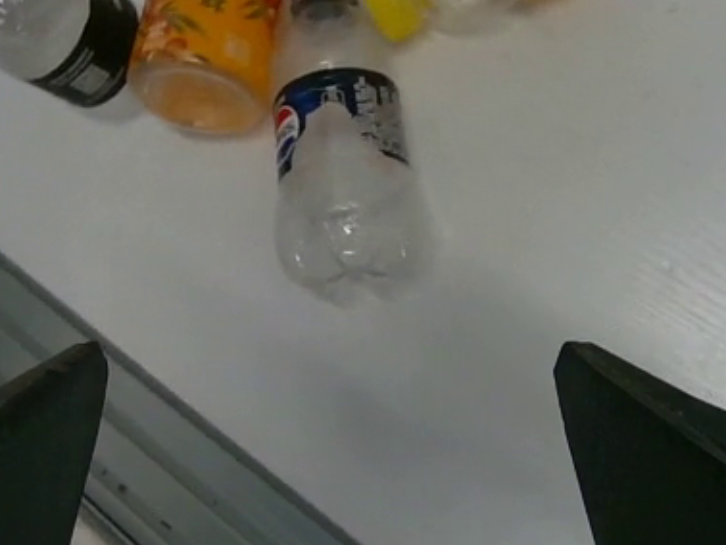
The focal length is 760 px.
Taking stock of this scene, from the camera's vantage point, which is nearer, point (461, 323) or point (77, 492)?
point (77, 492)

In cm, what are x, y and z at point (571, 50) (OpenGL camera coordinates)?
(9.1, 9.7, -32.9)

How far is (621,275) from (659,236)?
0.071 feet

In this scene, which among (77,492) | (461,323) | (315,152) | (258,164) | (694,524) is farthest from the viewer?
(258,164)

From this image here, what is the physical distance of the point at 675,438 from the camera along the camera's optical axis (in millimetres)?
99

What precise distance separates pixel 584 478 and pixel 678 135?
0.714ft

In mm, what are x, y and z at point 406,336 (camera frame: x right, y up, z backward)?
(19, -28, -339)

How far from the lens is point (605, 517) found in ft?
0.41

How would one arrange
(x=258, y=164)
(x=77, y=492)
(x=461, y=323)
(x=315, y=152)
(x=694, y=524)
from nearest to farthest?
(x=694, y=524) < (x=77, y=492) < (x=315, y=152) < (x=461, y=323) < (x=258, y=164)

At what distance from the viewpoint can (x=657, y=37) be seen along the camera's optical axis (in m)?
0.32

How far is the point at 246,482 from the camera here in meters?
0.36

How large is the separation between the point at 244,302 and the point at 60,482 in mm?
242

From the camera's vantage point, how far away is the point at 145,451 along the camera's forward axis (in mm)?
378

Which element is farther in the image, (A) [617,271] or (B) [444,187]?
(B) [444,187]

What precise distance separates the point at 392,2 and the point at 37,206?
231 millimetres

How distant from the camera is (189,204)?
384 mm

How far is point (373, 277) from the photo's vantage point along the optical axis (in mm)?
333

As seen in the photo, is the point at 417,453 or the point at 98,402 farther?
the point at 417,453

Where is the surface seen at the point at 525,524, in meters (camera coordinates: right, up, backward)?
(0.066, -0.103, -0.314)

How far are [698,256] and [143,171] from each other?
27.1 centimetres

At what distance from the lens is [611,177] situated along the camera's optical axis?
0.32 m

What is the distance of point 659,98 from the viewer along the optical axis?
12.39 inches

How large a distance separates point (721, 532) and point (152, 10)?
12.09 inches
